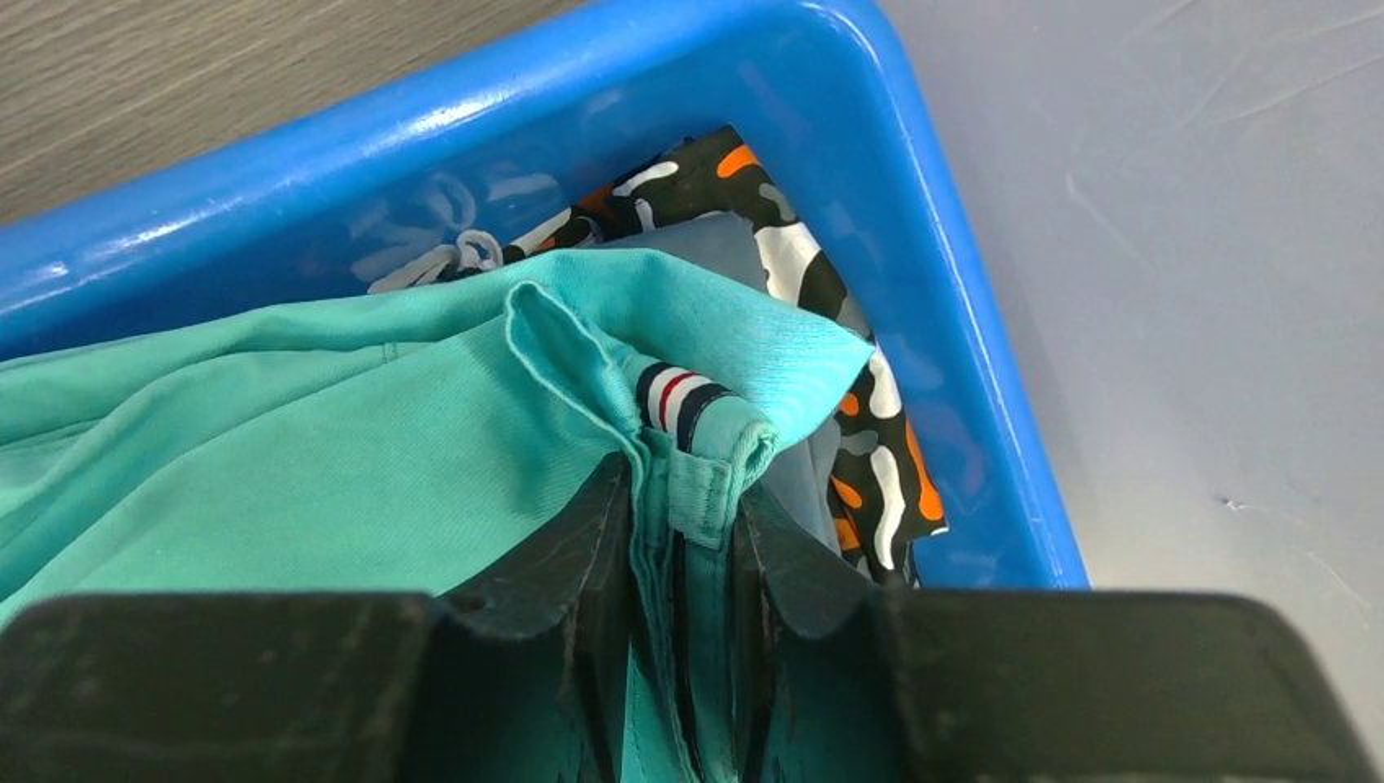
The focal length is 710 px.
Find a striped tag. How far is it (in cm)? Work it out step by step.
Position in the image: (674, 392)
Edges: (655, 427), (694, 372)
Span in pixels = sqrt((694 - 655)**2 + (427 - 372)**2) = 67 px
True span ~ 1.3 cm
Depth = focal length * true span / span in pixels = 710 * 1.3 / 67 = 13.8 cm
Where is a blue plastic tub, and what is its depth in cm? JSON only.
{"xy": [222, 237], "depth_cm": 14.1}
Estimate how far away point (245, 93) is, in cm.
24.2
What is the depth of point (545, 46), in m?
0.159
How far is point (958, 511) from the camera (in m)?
0.256
